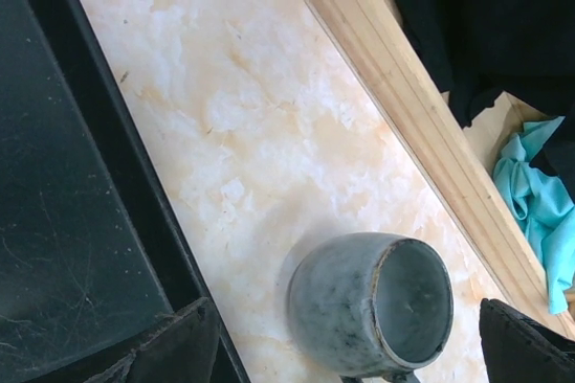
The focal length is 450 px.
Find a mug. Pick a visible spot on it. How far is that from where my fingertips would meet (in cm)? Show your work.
Where the fingertips would meet: pixel (347, 310), depth ~ 14.9 cm
Mug: pixel (369, 293), depth ~ 25.1 cm
Ahead = object depth - fingertip depth = 25.1 - 14.9 = 10.2 cm
Right of the fingertips ~ 1.2 cm
Down from the fingertips ~ 0.4 cm
Distance = sqrt(ahead**2 + right**2 + down**2) = sqrt(10.2**2 + 1.2**2 + 0.4**2) = 10.3 cm
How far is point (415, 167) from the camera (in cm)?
43.6
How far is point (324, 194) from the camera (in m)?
0.35
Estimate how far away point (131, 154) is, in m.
0.23
